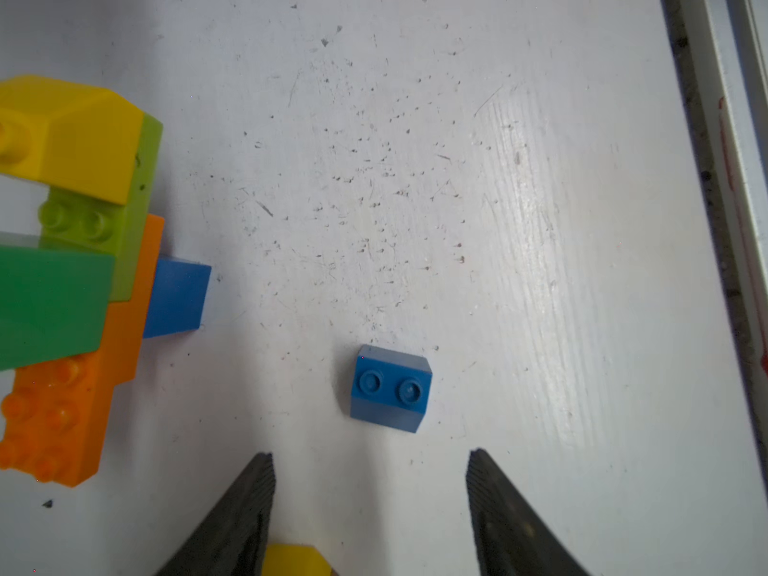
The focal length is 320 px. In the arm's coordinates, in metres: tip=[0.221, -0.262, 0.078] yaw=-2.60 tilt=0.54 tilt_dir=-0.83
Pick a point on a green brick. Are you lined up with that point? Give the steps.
Green brick: at (7, 303)
Where the gripper would land: (378, 414)
Offset right in the picture ~ -0.093 m
Offset up in the picture ~ 0.045 m
Picture right, in the arm's axes = (cos(yaw), sin(yaw)) = (cos(-2.60), sin(-2.60)) = (-0.857, -0.516)
Picture up, in the arm's axes = (-sin(yaw), cos(yaw)) = (0.516, -0.857)
Move = offset right * picture right + offset up * picture up = -0.093 * (-0.857, -0.516) + 0.045 * (0.516, -0.857) = (0.103, 0.009) m
Goal = tip + move = (0.221, -0.262) + (0.103, 0.009) = (0.324, -0.253) m
Length of the move = sqrt(0.103**2 + 0.009**2) = 0.103 m
Lined up (within 0.02 m)? 0.103 >= 0.02, so no
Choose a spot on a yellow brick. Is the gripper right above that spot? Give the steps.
Yellow brick: at (55, 133)
Where the gripper would land: (378, 414)
Offset right in the picture ~ -0.082 m
Offset up in the picture ~ 0.088 m
Picture right, in the arm's axes = (cos(yaw), sin(yaw)) = (cos(-2.60), sin(-2.60)) = (-0.857, -0.516)
Picture up, in the arm's axes = (-sin(yaw), cos(yaw)) = (0.516, -0.857)
Move = offset right * picture right + offset up * picture up = -0.082 * (-0.857, -0.516) + 0.088 * (0.516, -0.857) = (0.116, -0.033) m
Goal = tip + move = (0.221, -0.262) + (0.116, -0.033) = (0.337, -0.295) m
Length of the move = sqrt(0.116**2 + (-0.033)**2) = 0.121 m
Lined up (within 0.02 m)? 0.121 >= 0.02, so no
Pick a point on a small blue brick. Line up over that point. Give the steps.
Small blue brick: at (391, 385)
Where the gripper would land: (378, 414)
Offset right in the picture ~ 0.006 m
Offset up in the picture ~ 0.012 m
Picture right, in the arm's axes = (cos(yaw), sin(yaw)) = (cos(-2.60), sin(-2.60)) = (-0.857, -0.516)
Picture up, in the arm's axes = (-sin(yaw), cos(yaw)) = (0.516, -0.857)
Move = offset right * picture right + offset up * picture up = 0.006 * (-0.857, -0.516) + 0.012 * (0.516, -0.857) = (0.001, -0.013) m
Goal = tip + move = (0.221, -0.262) + (0.001, -0.013) = (0.222, -0.275) m
Length of the move = sqrt(0.001**2 + (-0.013)**2) = 0.013 m
Lined up already (within 0.02 m)? 0.013 < 0.02, so yes
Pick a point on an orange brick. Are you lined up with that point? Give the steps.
Orange brick: at (55, 407)
Where the gripper would land: (378, 414)
Offset right in the picture ~ -0.110 m
Offset up in the picture ~ 0.010 m
Picture right, in the arm's axes = (cos(yaw), sin(yaw)) = (cos(-2.60), sin(-2.60)) = (-0.857, -0.516)
Picture up, in the arm's axes = (-sin(yaw), cos(yaw)) = (0.516, -0.857)
Move = offset right * picture right + offset up * picture up = -0.110 * (-0.857, -0.516) + 0.010 * (0.516, -0.857) = (0.099, 0.048) m
Goal = tip + move = (0.221, -0.262) + (0.099, 0.048) = (0.320, -0.214) m
Length of the move = sqrt(0.099**2 + 0.048**2) = 0.110 m
Lined up (within 0.02 m)? 0.110 >= 0.02, so no
